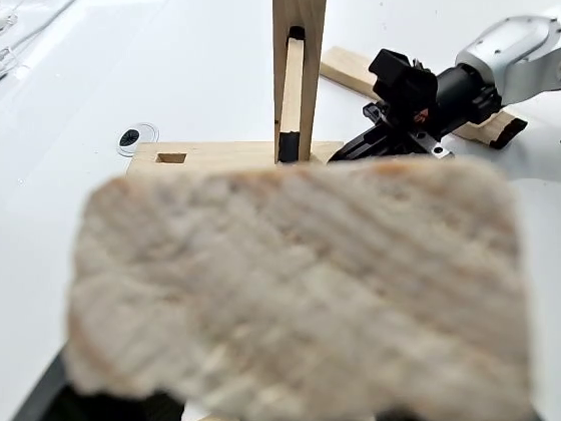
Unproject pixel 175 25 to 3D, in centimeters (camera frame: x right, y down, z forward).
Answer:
(-17.4, -30.6, 51.6)

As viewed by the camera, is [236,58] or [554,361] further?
[236,58]

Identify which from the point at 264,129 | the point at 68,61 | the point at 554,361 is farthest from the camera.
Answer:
the point at 68,61

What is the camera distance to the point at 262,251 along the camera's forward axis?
4.7 cm

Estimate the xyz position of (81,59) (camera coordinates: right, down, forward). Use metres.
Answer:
(-0.332, -0.251, 0.512)

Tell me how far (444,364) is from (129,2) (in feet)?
2.468

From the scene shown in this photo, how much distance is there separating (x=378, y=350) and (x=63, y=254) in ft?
1.191

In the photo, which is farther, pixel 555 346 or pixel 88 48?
pixel 88 48

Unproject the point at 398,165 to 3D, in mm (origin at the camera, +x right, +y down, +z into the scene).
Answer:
(20, -7, 52)

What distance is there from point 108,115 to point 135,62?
0.375 feet

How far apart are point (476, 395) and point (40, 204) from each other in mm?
446

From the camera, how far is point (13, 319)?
28.5cm

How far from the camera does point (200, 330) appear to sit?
0.047 metres

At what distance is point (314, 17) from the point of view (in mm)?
173

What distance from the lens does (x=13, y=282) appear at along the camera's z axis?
30.8 cm

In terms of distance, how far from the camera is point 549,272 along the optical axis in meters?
0.238

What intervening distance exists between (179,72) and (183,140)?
5.49 inches

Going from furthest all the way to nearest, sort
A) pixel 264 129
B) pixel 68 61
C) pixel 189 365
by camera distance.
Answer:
pixel 68 61 > pixel 264 129 > pixel 189 365

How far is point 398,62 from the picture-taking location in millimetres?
224

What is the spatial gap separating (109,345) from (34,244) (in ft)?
1.223

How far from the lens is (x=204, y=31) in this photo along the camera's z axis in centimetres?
48.9

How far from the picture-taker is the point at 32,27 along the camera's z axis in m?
0.607

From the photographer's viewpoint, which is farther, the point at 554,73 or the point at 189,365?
the point at 554,73
